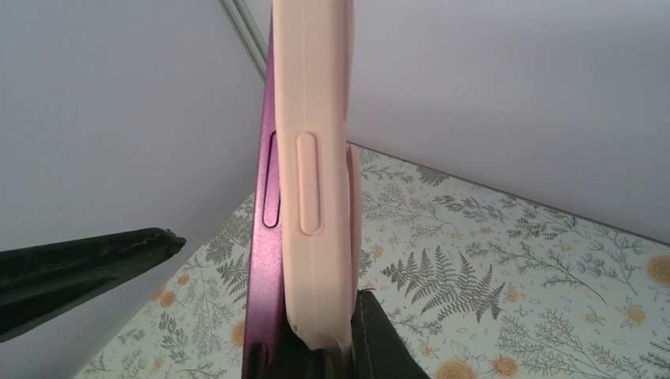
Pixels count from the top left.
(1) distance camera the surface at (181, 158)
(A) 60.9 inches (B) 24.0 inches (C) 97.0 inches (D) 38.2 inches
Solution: B
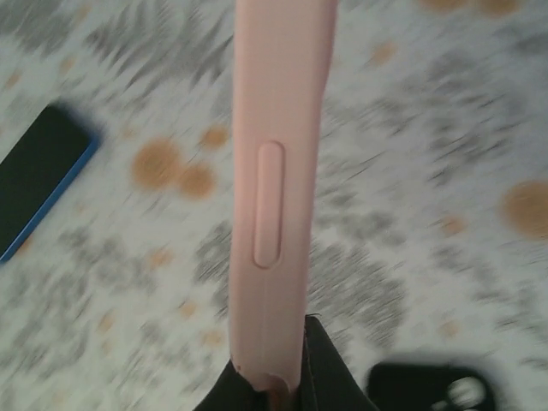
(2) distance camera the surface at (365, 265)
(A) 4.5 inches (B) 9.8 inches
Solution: B
